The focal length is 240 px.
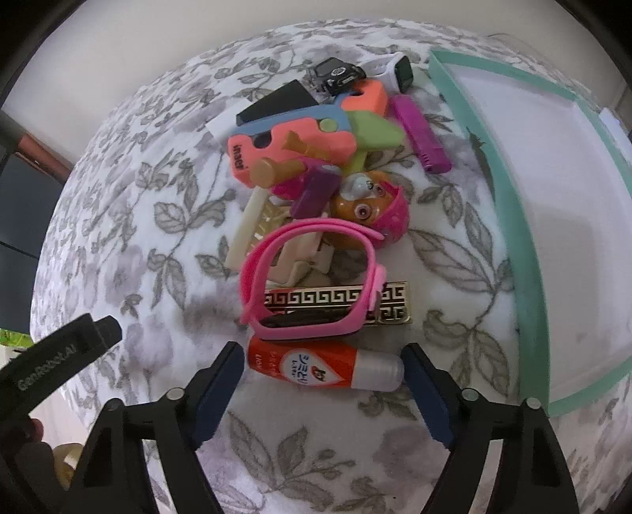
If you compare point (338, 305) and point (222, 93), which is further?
point (222, 93)

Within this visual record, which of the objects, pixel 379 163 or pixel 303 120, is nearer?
pixel 303 120

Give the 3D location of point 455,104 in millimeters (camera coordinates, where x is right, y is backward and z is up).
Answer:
(105, -131, 135)

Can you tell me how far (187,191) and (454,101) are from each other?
0.23m

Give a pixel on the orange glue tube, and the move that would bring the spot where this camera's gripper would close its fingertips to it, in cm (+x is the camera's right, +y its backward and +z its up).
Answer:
(324, 366), offset (0.1, 2.7, -0.2)

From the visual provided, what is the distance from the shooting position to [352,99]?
0.14 m

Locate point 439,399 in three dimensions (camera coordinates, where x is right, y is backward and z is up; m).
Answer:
(0.041, -0.069, -0.042)

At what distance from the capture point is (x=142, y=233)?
17.6cm

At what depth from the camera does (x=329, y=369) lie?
102 millimetres

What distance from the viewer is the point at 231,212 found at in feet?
0.52

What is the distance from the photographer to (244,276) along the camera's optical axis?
0.10m

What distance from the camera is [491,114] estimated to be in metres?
0.13

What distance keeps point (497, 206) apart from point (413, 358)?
10.6 centimetres

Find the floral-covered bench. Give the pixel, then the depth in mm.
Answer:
[166, 245], 165 mm

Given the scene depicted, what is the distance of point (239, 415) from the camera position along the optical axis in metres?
0.12

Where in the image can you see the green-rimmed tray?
(509,222)

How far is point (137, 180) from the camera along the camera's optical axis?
0.20 m

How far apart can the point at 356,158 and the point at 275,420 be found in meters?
0.16

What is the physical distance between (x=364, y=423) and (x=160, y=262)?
0.592ft

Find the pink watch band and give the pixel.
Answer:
[312,277]

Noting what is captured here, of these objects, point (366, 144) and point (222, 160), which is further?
point (222, 160)
